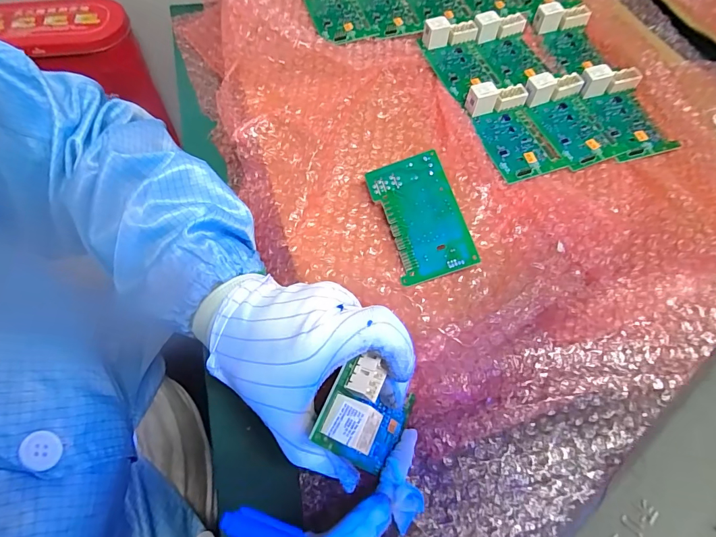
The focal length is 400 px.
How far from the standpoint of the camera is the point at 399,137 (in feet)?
1.172

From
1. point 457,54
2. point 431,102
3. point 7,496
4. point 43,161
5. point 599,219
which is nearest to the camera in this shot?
point 7,496

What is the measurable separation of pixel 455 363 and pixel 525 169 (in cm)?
18.5

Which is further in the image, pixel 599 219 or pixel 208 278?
pixel 599 219

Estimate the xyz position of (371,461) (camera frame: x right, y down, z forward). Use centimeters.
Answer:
(0.8, 12.1, 24.7)

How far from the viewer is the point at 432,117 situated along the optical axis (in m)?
0.355

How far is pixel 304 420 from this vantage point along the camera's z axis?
8.57 inches

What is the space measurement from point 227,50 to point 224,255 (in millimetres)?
216

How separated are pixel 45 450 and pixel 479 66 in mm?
459

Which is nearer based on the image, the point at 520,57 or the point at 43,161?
the point at 43,161

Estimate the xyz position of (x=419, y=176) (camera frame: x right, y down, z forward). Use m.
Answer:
(0.048, -0.072, 0.312)

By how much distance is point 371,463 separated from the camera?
0.248 metres

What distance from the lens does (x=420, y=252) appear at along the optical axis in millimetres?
297

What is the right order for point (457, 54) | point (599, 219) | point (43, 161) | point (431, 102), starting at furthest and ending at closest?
point (457, 54), point (431, 102), point (599, 219), point (43, 161)

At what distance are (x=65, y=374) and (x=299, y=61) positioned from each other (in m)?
0.332

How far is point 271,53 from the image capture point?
0.341 metres

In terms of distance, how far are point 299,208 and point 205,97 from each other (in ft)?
0.685

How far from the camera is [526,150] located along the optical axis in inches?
13.92

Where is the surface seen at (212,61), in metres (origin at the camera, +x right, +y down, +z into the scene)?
(-0.159, -0.226, 0.433)

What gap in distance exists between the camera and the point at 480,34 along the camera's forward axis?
41.4cm

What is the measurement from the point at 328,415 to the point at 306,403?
20mm

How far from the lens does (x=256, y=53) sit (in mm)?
342
